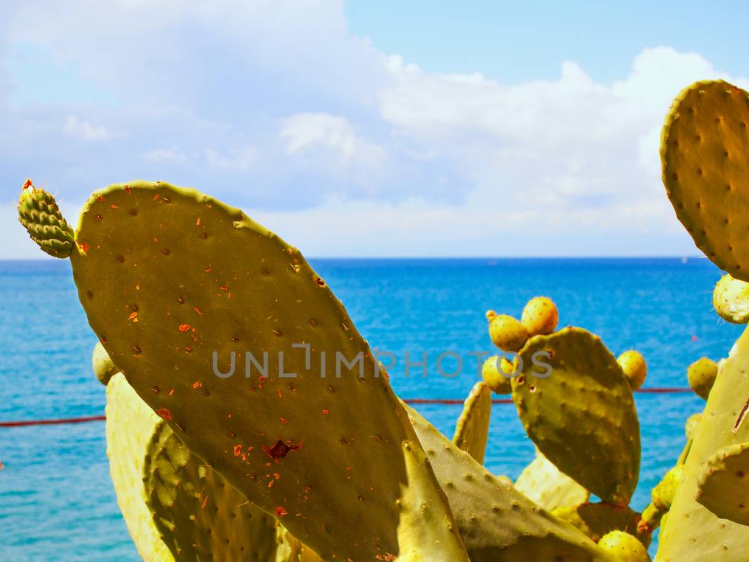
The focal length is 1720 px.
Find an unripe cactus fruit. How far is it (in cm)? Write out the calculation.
Location: (45, 222)
Edge pixels: (23, 184), (67, 257)
Size in pixels = √((67 - 23)² + (257 - 184)²) = 85 px
Real size ≈ 5.5 cm
Depth = focal length · real size / size in pixels = 1720 · 5.5 / 85 = 111.3 cm
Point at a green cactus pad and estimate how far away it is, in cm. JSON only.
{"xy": [273, 417], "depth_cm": 119.7}
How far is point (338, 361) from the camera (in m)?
1.192
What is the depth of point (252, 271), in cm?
117.2
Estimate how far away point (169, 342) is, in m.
1.182
